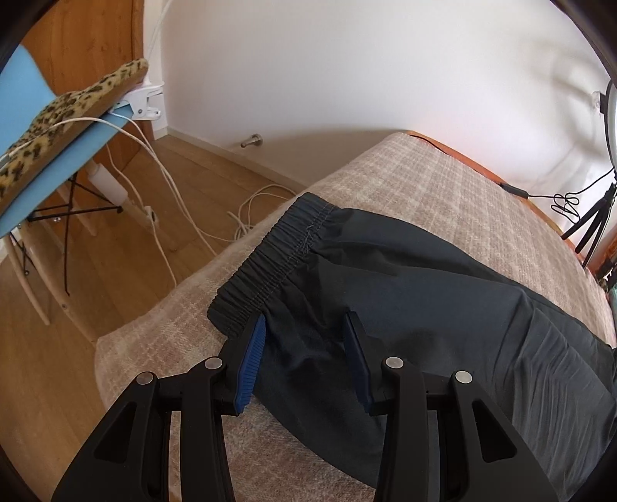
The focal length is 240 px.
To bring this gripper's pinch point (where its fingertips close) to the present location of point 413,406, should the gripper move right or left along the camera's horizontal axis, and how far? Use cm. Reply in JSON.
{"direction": "right", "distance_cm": 3.1}

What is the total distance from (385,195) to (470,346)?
6.52 inches

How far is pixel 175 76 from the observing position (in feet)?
2.450

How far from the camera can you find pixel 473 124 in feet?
1.138

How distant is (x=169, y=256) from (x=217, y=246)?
142 mm

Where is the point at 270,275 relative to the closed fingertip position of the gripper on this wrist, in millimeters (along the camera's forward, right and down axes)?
(1, -18, -24)

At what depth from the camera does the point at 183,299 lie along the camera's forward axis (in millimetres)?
140

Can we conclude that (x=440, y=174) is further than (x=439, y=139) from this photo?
No

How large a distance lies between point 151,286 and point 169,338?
1.662 ft

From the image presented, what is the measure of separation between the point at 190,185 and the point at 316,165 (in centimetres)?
46.5

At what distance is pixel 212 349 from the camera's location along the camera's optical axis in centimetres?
12.0

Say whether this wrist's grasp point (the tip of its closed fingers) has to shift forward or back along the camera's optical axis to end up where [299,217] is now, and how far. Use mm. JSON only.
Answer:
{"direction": "forward", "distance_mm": 23}

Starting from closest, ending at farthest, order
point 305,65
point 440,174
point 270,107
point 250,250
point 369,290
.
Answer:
point 369,290, point 250,250, point 440,174, point 305,65, point 270,107

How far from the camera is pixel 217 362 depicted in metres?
0.073

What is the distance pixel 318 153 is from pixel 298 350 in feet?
2.126

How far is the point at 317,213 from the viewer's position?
0.517 feet

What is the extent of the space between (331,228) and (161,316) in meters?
0.127

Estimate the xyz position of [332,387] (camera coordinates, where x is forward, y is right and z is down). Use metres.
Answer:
(0.102, 0.014, 0.063)

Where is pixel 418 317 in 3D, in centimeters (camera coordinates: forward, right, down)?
(12.1, 6.6, 3.5)

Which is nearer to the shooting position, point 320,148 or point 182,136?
point 320,148

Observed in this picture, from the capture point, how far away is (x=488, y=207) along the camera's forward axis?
0.251 meters

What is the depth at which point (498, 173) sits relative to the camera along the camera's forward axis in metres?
0.369

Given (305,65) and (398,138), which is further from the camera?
(305,65)

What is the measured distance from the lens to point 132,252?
56.9cm

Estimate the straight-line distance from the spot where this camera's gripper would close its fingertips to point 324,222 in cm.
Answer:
6.4

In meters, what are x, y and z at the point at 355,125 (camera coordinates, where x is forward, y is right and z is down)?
(0.528, 0.132, -0.334)

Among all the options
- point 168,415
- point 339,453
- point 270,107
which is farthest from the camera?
point 270,107
